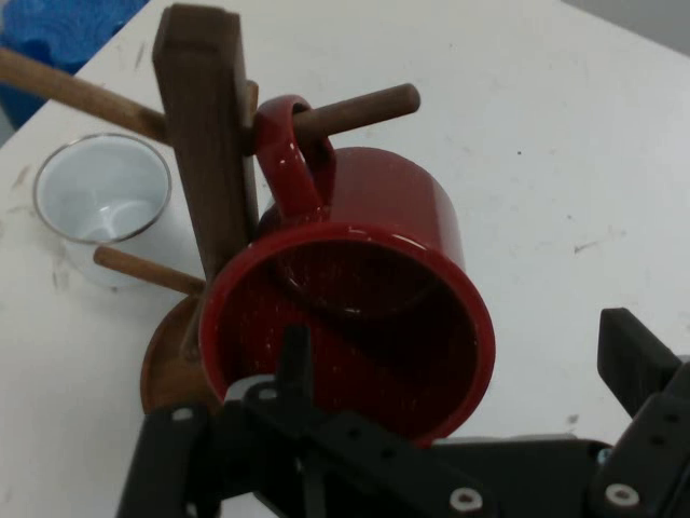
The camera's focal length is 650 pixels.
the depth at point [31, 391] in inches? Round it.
17 inches
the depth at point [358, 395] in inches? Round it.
11 inches
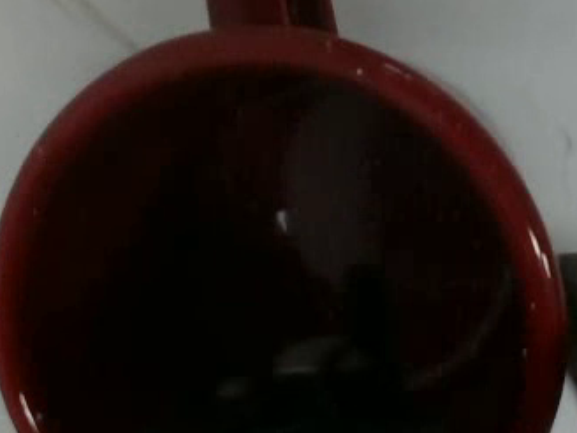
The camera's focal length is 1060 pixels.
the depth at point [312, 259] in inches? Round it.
9 inches
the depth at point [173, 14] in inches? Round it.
10 inches
